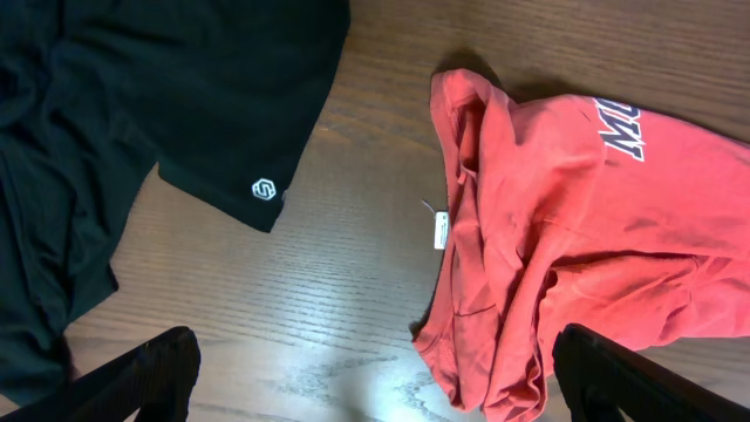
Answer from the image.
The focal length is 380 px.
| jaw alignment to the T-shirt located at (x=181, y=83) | left by 15 centimetres, up by 3 centimetres |
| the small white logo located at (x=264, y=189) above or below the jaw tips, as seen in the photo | above |
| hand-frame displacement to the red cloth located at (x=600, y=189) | right by 18 centimetres, down by 5 centimetres, forward by 21 centimetres |
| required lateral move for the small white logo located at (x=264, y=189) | left |
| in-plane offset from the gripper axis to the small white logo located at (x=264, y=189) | left by 9 centimetres, down by 5 centimetres |
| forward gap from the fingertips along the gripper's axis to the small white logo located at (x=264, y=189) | 21 centimetres |
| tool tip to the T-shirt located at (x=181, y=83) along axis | 23 centimetres |
